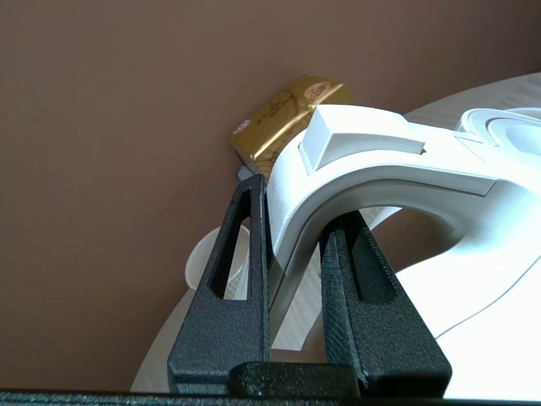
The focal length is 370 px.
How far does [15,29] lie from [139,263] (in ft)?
1.069

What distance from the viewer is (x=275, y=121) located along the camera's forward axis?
1.552 feet

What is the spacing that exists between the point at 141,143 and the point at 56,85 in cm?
11.3

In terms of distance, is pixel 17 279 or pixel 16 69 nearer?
pixel 16 69

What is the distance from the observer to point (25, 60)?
374 mm

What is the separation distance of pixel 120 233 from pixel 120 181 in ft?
0.258

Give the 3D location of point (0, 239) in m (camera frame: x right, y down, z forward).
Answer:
(-0.329, 0.045, 0.438)

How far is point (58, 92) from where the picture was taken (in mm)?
401

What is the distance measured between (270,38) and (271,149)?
15.4cm

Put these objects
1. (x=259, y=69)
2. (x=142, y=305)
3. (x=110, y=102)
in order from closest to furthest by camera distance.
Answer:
1. (x=110, y=102)
2. (x=259, y=69)
3. (x=142, y=305)

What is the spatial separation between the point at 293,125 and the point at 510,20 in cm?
51.5

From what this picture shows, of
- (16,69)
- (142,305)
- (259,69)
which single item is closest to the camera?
(16,69)

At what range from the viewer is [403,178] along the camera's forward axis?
11.9cm

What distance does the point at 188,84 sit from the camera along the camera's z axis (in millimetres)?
465

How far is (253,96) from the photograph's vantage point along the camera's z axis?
51.4 cm

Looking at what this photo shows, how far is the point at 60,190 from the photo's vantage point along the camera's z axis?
448 millimetres

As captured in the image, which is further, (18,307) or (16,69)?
(18,307)

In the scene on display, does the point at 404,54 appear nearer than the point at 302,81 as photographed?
No

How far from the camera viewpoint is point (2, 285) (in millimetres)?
462

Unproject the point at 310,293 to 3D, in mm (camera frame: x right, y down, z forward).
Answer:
(50, 113, 460)

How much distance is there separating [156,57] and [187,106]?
0.228ft

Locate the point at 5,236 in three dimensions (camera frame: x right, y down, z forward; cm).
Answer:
(-32.4, 4.1, 44.0)

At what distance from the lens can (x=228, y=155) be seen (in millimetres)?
537
